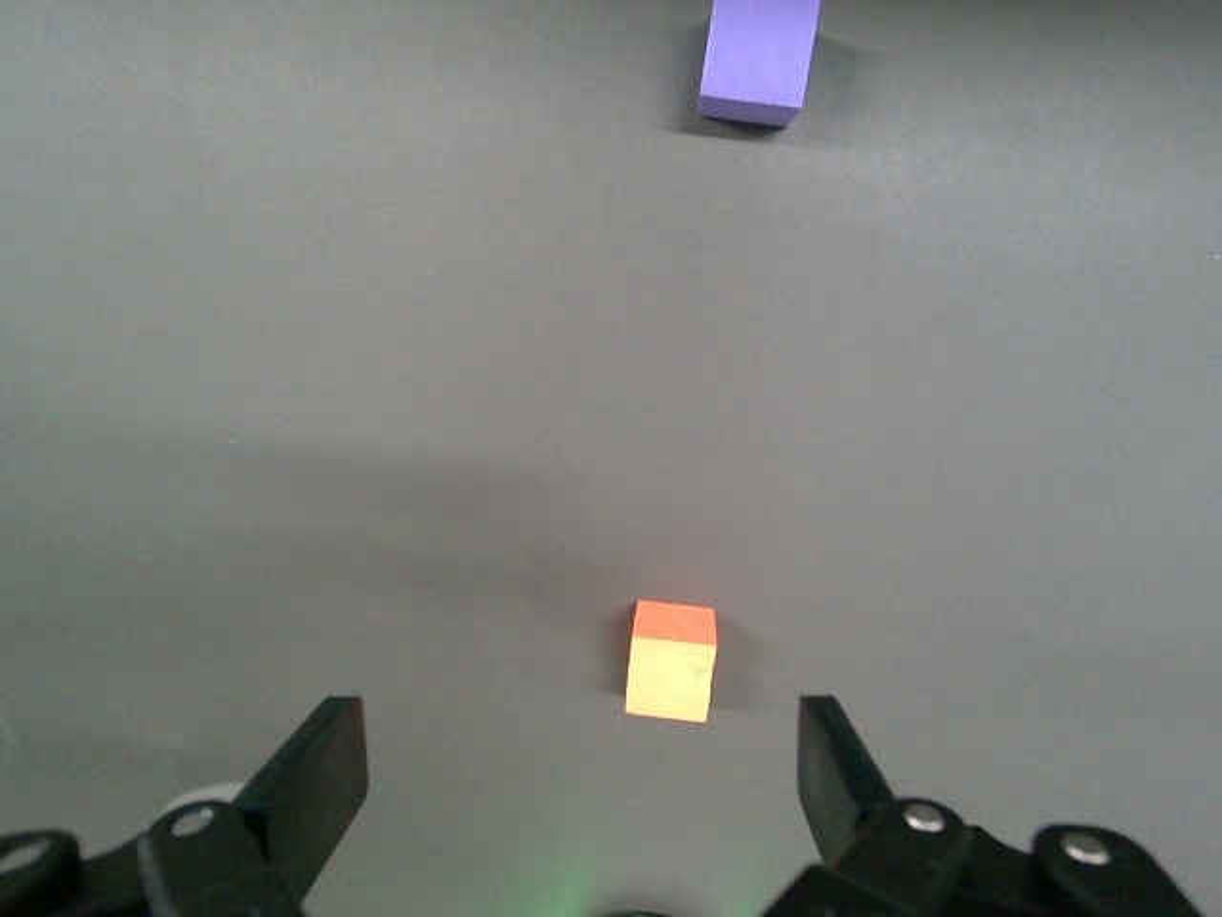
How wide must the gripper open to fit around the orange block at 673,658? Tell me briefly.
58mm

